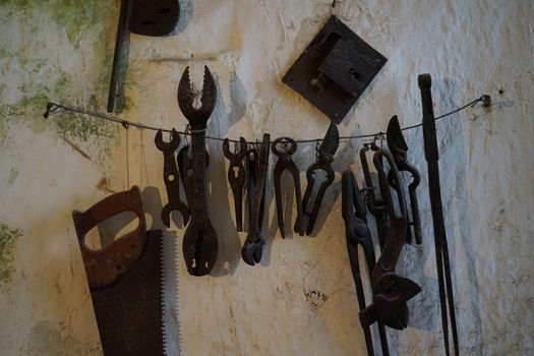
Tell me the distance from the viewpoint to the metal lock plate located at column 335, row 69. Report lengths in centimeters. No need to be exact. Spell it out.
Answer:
one hundred seventeen centimetres
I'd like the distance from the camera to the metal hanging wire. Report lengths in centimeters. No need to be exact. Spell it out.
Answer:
one hundred nineteen centimetres
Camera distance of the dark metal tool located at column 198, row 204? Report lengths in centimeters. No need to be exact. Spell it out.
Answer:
one hundred fifteen centimetres
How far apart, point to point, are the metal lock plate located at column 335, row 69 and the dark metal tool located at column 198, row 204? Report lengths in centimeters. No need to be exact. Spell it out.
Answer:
thirty centimetres
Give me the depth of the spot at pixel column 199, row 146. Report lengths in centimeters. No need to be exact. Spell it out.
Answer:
one hundred fifteen centimetres
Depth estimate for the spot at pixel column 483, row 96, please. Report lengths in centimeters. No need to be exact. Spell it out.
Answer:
one hundred nineteen centimetres
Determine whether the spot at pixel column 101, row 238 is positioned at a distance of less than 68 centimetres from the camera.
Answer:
no
